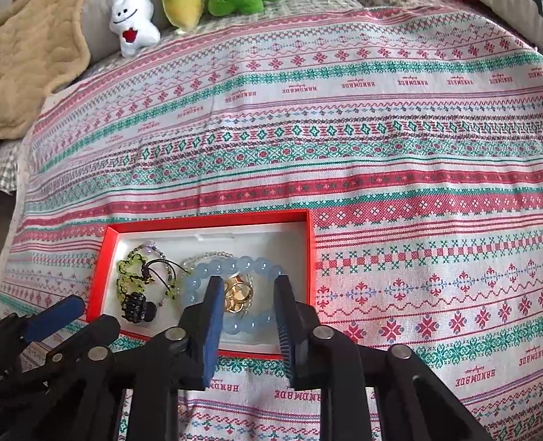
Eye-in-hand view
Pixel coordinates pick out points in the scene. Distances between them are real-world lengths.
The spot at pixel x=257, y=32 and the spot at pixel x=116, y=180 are 28.8 cm apart.
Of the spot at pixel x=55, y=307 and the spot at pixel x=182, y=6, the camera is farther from the spot at pixel x=182, y=6.
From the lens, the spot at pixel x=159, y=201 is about 26.6 cm away.
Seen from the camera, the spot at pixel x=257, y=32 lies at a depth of 30.7 cm.
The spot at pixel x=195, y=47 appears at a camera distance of 33.1 cm.
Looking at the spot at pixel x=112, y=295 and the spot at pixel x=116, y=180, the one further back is the spot at pixel x=116, y=180.
